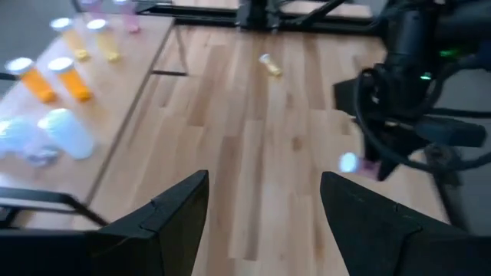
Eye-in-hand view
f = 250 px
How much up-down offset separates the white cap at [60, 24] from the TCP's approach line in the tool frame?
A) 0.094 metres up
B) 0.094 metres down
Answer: A
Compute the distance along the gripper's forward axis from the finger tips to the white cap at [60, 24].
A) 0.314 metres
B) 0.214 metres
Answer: A
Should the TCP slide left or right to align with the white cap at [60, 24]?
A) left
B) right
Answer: A
